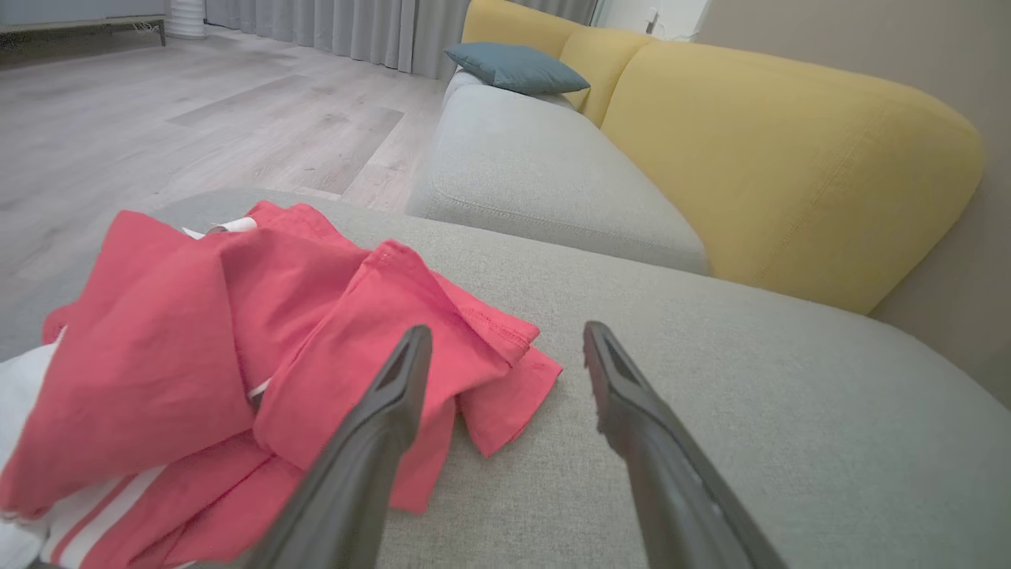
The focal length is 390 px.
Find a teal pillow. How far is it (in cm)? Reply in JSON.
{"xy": [516, 69], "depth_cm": 150.9}
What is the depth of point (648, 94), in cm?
119.2
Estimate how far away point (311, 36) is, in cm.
305.2
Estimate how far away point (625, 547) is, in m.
0.21
